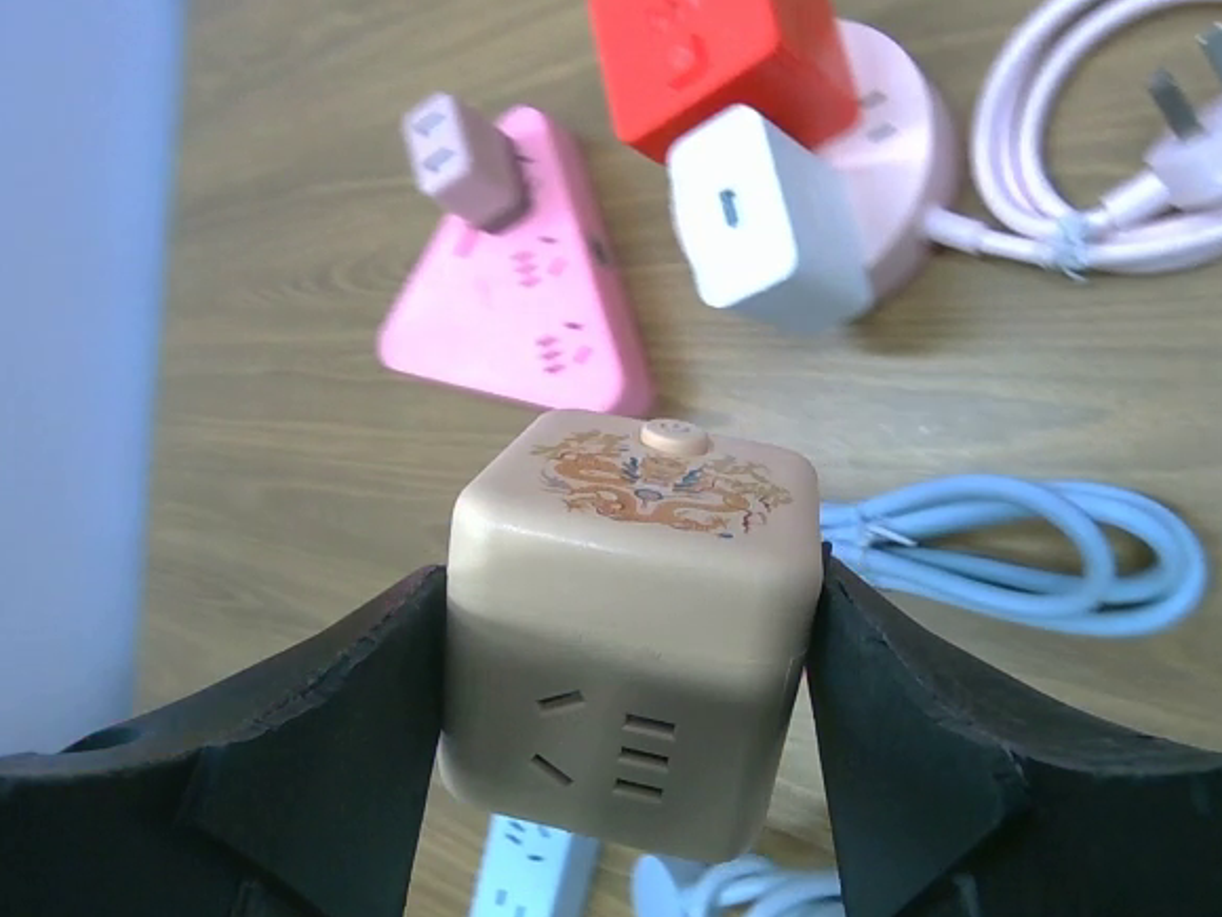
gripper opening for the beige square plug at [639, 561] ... 5.3 cm
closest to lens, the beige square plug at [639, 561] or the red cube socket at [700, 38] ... the beige square plug
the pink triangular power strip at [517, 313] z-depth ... 35.5 cm
